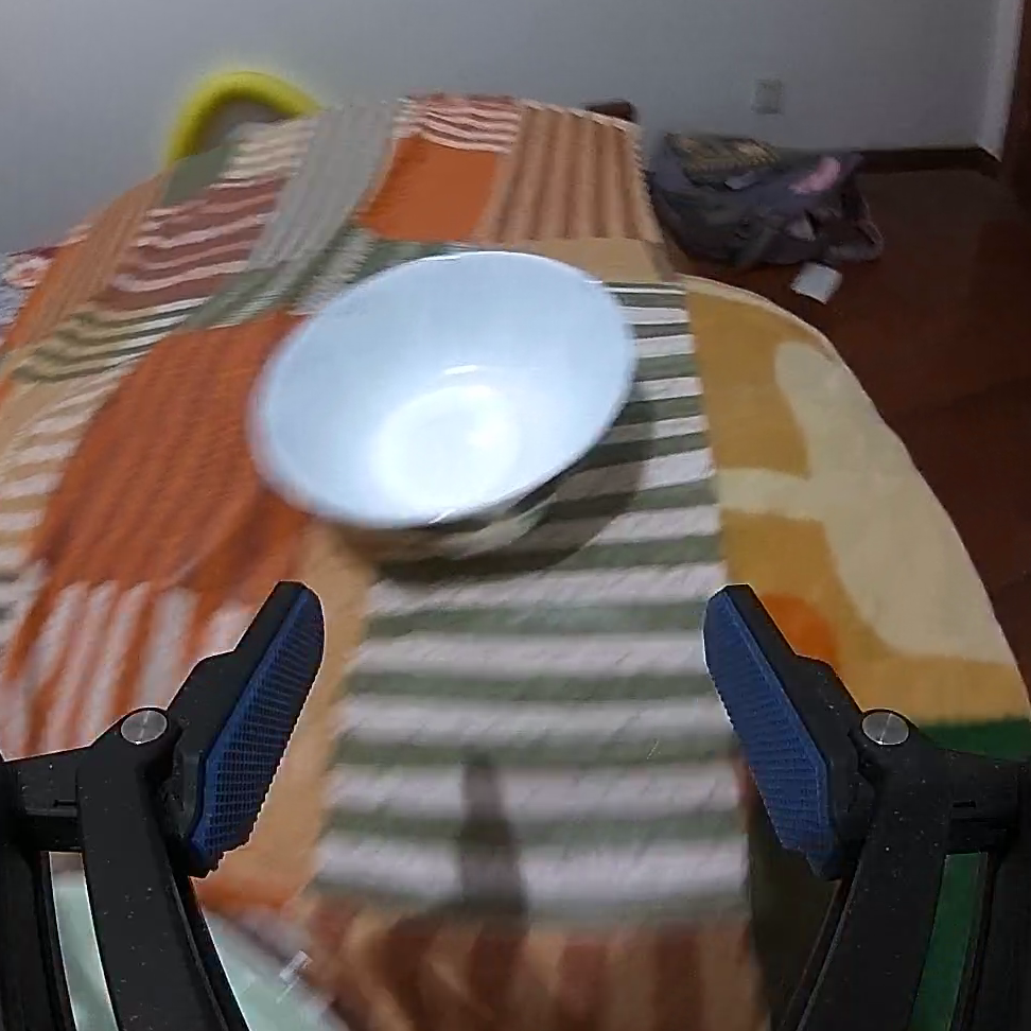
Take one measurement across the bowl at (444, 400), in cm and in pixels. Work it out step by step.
Real span ≈ 14.5 cm
Edges: (250, 417), (636, 365)
Span in pixels = √((636 − 250)² + (417 − 365)²) = 389 px
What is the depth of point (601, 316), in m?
0.25
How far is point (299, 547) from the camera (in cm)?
25.6
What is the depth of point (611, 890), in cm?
14.8
